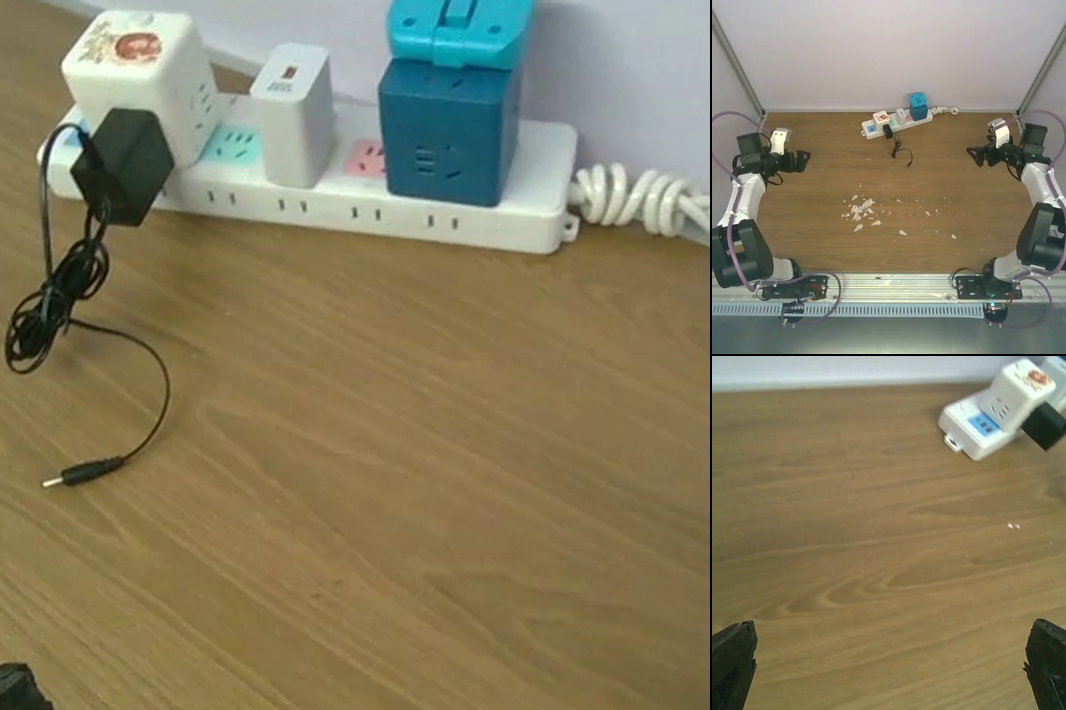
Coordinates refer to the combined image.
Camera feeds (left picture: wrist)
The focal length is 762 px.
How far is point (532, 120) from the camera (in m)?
0.420
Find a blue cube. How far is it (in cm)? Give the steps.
Position in the image: (457, 92)
Opposite edges: (441, 200), (451, 68)
Apparent span = sqrt((451 - 441)^2 + (200 - 68)^2) = 132 px
Real span ≈ 6.1 cm
Depth = focal length * real span / apparent span = 762 * 6.1 / 132 = 35.2 cm
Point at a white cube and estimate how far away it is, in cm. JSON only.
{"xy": [140, 72], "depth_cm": 36.6}
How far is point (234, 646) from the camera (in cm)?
29.4
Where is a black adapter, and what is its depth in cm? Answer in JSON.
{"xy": [120, 164], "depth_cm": 36.3}
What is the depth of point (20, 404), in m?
0.367
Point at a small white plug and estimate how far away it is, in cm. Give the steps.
Position in the image: (296, 111)
Opposite edges: (285, 45), (300, 186)
Apparent span = sqrt((300 - 285)^2 + (186 - 45)^2) = 142 px
Real span ≈ 6.9 cm
Depth = focal length * real span / apparent span = 762 * 6.9 / 142 = 37.0 cm
